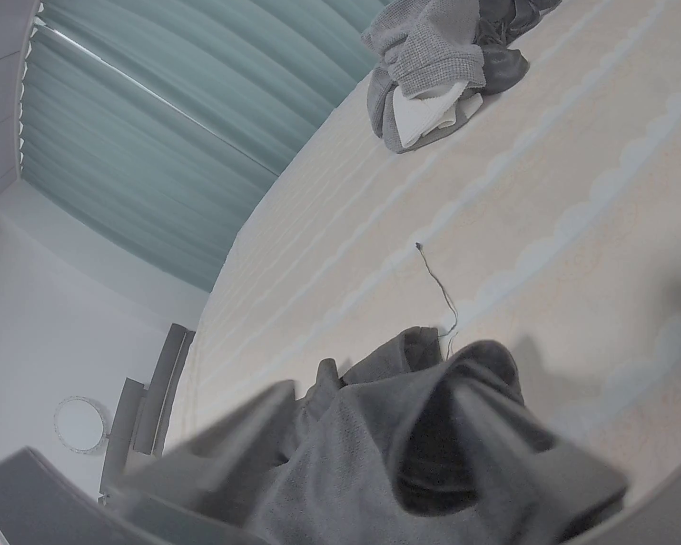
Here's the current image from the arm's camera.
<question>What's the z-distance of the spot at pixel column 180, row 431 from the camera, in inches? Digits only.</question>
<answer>22.7</answer>
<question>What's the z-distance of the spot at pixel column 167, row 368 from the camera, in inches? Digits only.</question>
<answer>75.8</answer>
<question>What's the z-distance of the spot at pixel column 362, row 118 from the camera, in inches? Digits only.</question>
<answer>20.3</answer>
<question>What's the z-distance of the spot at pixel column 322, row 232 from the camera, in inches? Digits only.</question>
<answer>14.2</answer>
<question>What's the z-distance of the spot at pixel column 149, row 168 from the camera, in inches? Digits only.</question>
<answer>58.4</answer>
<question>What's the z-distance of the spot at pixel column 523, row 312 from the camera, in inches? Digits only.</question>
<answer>4.1</answer>
